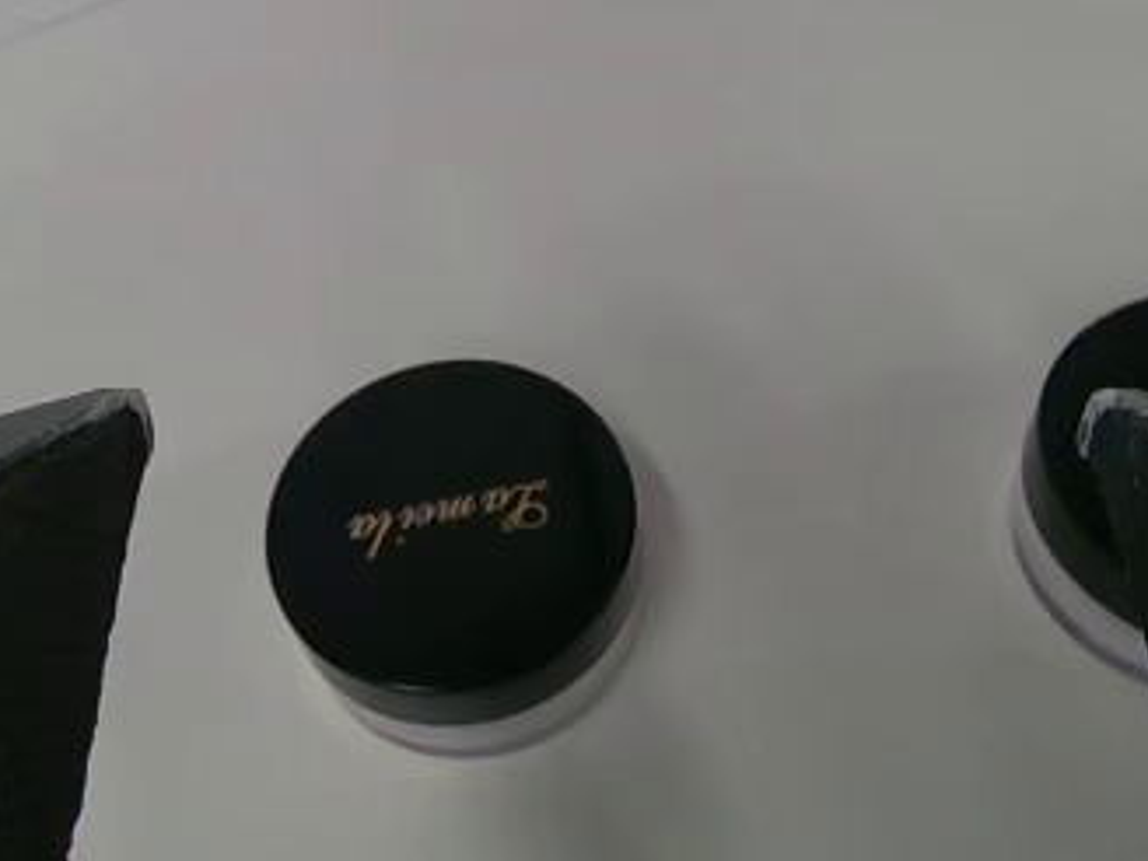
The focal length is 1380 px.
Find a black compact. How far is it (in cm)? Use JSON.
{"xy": [456, 516], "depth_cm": 18.8}
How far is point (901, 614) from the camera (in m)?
0.195
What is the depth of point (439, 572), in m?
0.183
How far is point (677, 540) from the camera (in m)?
0.209
